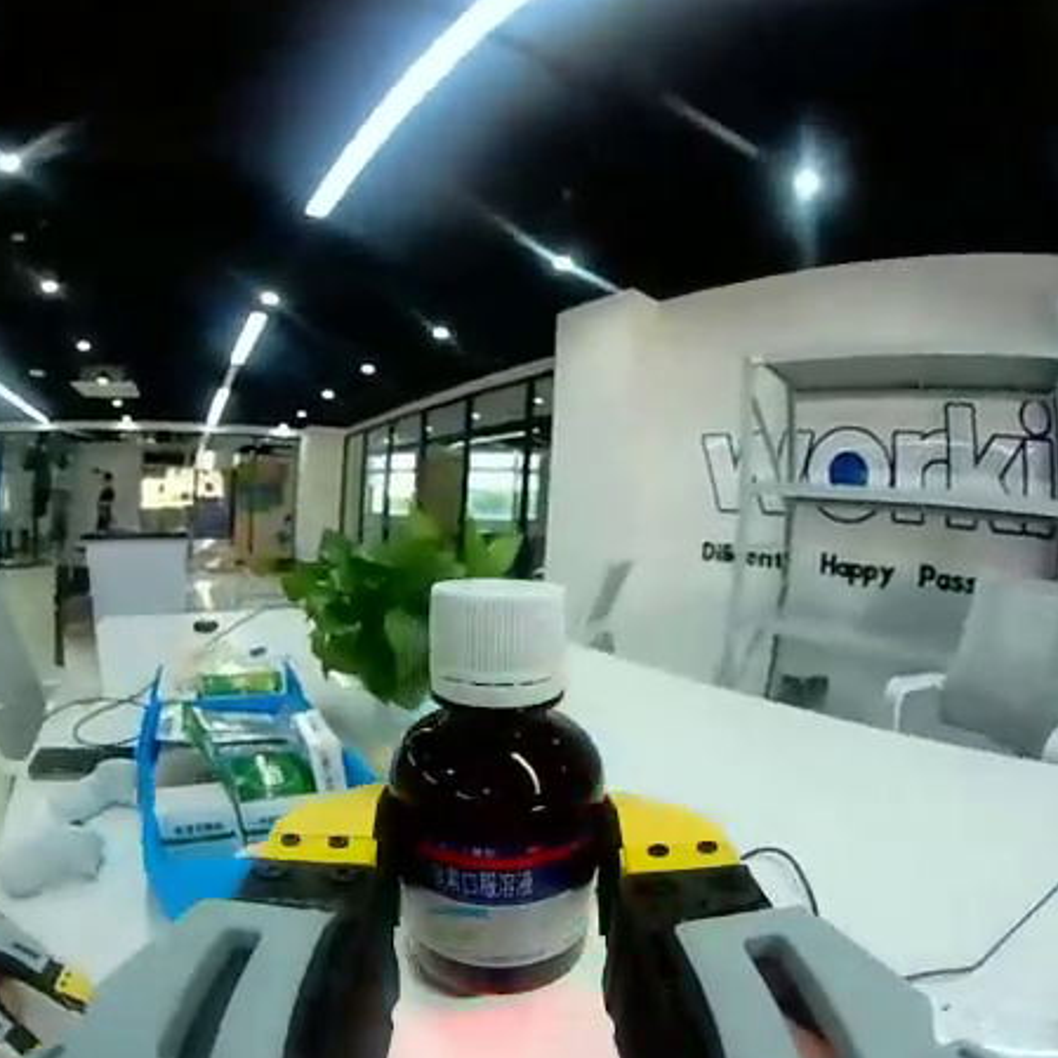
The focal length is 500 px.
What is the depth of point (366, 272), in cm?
316.8
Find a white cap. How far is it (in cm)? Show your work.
Location: (498, 627)
Endpoints: (430, 644), (564, 644)
Apparent size = 564 − 430 = 134 px
Actual size ≈ 2.6 cm
Distance = focal length × actual size ÷ apparent size = 500 × 2.6 ÷ 134 = 9.7 cm
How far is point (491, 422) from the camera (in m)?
4.747
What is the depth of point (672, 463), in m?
2.787
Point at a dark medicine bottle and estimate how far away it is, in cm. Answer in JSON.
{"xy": [498, 781], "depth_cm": 8.8}
